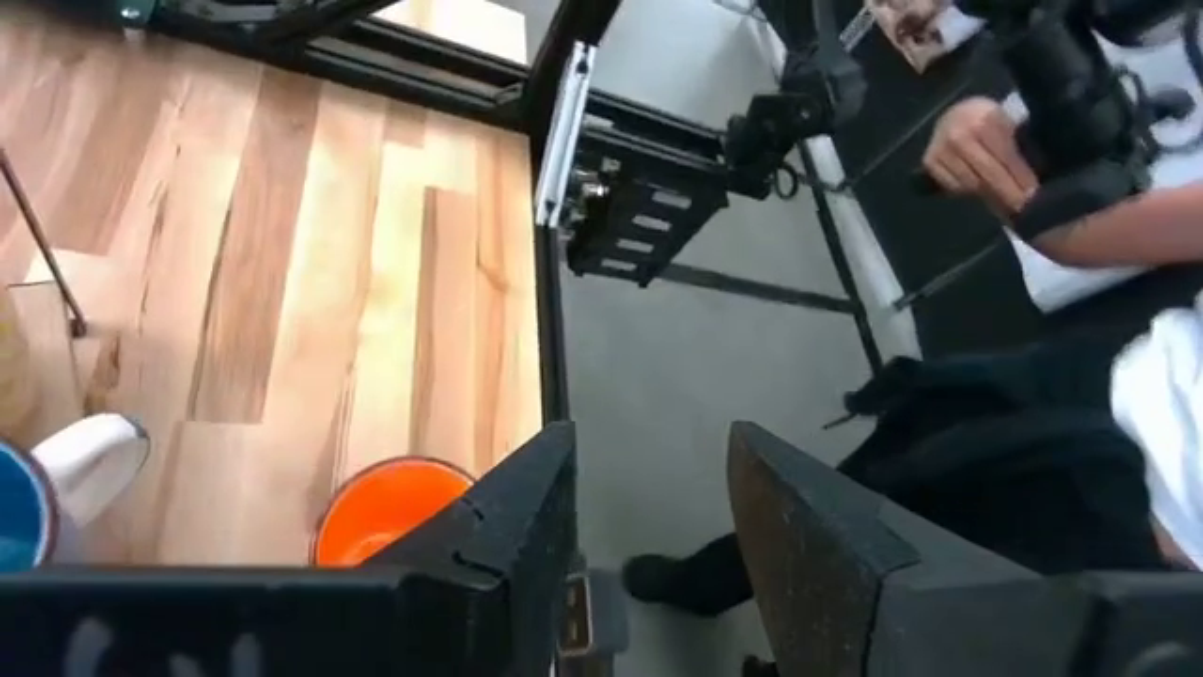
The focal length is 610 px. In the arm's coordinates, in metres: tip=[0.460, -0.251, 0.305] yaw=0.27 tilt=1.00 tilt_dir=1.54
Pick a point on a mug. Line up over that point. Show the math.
Mug: at (386, 512)
Going straight down, the gripper lands at: (393, 650)
Offset right in the picture ≈ -0.026 m
Offset up in the picture ≈ 0.049 m
Picture right, in the arm's axes = (cos(yaw), sin(yaw)) = (cos(0.27), sin(0.27)) = (0.964, 0.267)
Picture up, in the arm's axes = (-sin(yaw), cos(yaw)) = (-0.267, 0.964)
Move = offset right × picture right + offset up × picture up = -0.026 × (0.964, 0.267) + 0.049 × (-0.267, 0.964) = (-0.038, 0.040) m
New position = tip + move = (0.460, -0.251) + (-0.038, 0.040) = (0.422, -0.211) m
Length of the move = √((-0.038)² + 0.040²) = 0.055 m
Lined up before moving (within 0.02 m)? 0.055 ≥ 0.02, so no
